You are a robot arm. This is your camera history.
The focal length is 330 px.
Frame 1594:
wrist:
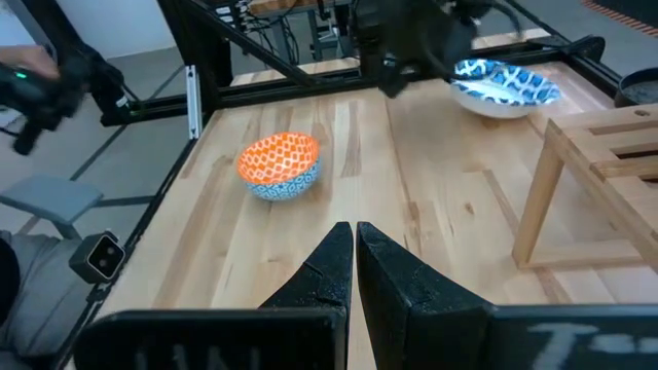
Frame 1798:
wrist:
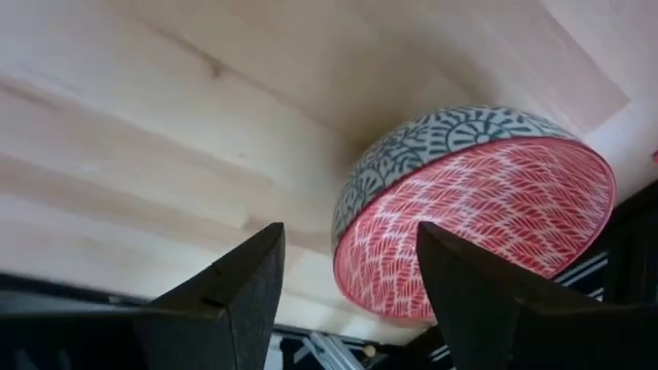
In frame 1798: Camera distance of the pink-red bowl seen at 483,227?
191 mm

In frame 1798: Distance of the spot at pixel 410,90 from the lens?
162 mm

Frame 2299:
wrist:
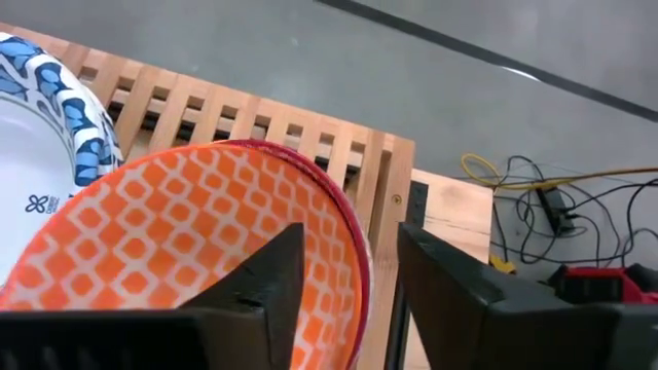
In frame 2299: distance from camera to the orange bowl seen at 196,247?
149 mm

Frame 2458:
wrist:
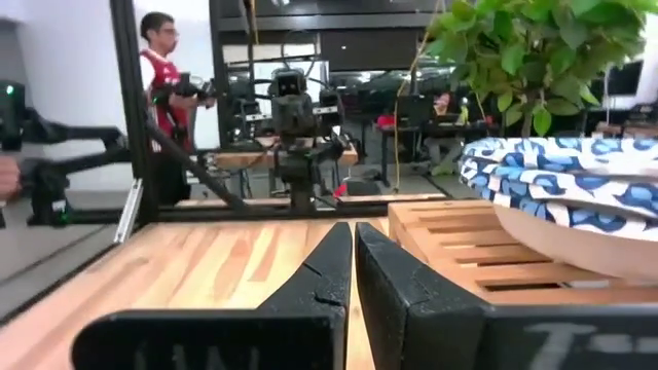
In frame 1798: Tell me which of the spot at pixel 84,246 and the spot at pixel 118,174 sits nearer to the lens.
the spot at pixel 118,174

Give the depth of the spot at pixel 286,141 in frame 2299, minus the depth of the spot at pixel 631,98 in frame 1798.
102 mm

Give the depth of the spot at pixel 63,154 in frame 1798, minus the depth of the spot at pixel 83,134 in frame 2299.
-33 mm

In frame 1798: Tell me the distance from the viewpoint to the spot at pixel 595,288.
265 mm

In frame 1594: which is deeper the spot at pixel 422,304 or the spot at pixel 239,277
the spot at pixel 239,277

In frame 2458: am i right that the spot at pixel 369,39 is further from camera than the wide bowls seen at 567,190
yes

